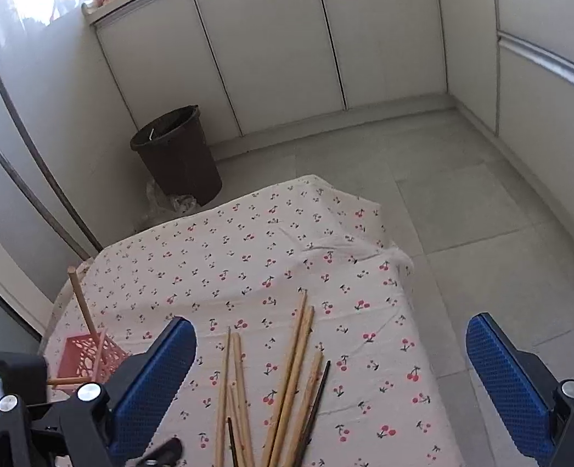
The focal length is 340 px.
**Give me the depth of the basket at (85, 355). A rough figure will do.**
About 36 centimetres

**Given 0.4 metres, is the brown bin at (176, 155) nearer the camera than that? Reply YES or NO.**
NO

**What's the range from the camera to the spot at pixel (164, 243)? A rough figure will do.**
About 58 centimetres

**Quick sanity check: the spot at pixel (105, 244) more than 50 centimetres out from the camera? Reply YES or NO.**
YES

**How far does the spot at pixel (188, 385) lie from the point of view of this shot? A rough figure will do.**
About 37 centimetres

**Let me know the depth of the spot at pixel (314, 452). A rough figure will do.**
About 27 centimetres

